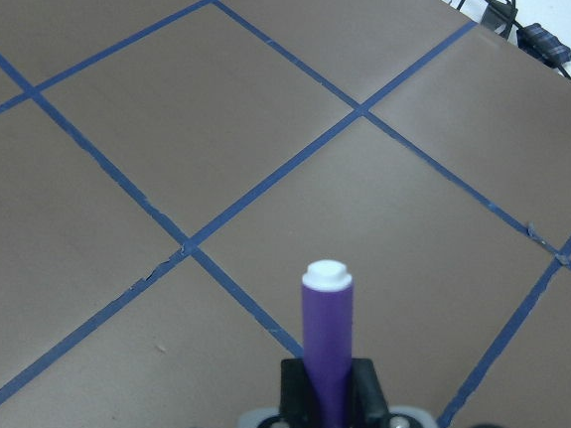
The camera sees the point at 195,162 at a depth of 44.2 cm.
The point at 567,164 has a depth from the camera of 48.6 cm.
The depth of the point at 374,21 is 57.4 cm.
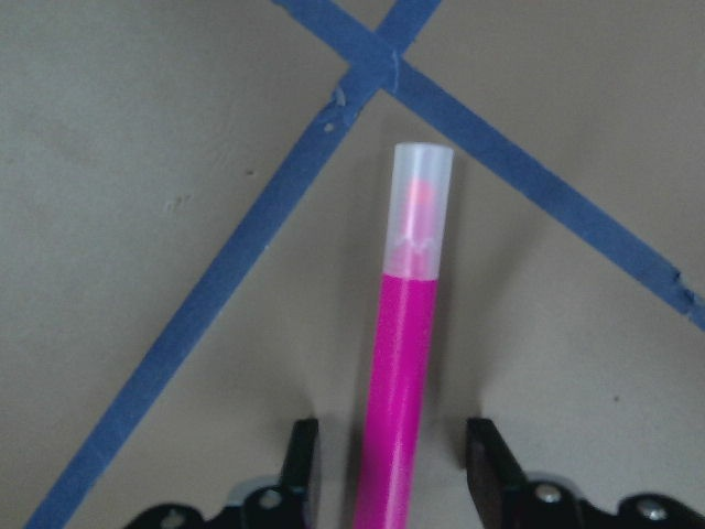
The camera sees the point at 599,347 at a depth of 15.1 cm.
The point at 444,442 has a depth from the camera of 15.4 cm.
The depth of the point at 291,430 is 15.3 cm.
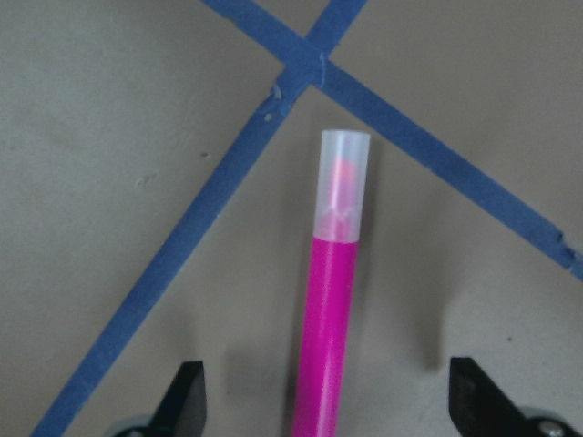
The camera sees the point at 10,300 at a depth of 15.4 cm.
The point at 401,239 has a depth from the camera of 14.8 cm.
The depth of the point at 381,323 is 15.2 cm.
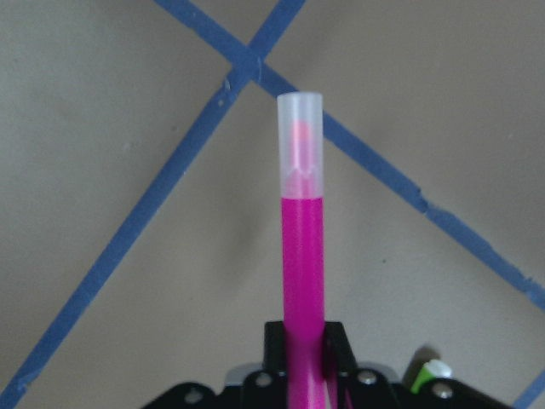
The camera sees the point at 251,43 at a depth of 18.6 cm.
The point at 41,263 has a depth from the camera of 19.9 cm.
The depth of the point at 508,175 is 20.4 cm.
